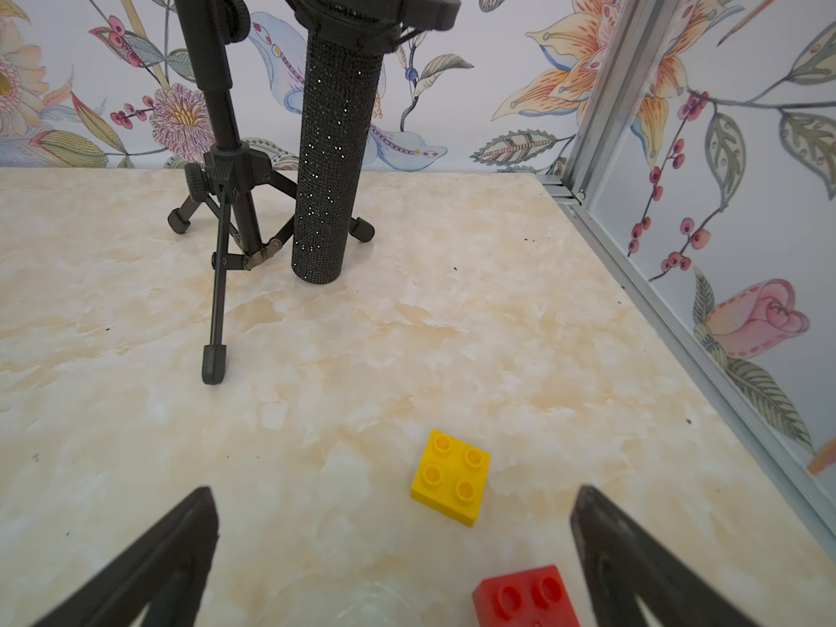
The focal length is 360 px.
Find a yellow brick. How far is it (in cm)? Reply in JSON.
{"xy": [454, 464], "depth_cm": 18.1}
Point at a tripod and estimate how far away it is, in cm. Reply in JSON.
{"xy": [223, 27], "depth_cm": 18.7}
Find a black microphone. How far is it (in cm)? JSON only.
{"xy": [357, 25], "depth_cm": 16.5}
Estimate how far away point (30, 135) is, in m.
0.40
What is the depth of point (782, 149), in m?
0.27
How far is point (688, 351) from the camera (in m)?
0.32
